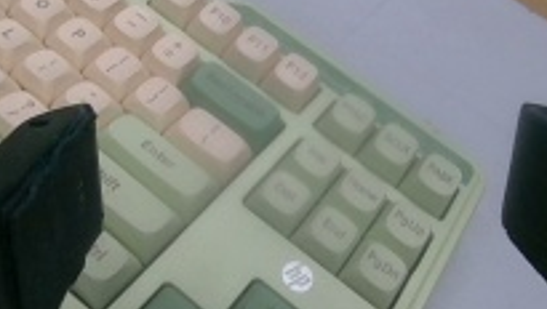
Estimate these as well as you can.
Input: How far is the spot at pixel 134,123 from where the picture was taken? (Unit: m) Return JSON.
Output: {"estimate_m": 0.189}
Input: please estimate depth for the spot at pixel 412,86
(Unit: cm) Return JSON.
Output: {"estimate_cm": 30.8}
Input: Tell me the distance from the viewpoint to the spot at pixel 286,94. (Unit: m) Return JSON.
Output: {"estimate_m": 0.218}
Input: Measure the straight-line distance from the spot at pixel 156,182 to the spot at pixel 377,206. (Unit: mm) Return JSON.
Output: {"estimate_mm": 74}
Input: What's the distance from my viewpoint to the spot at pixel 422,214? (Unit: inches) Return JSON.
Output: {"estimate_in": 8.2}
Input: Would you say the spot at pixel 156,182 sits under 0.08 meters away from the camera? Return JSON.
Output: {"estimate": false}
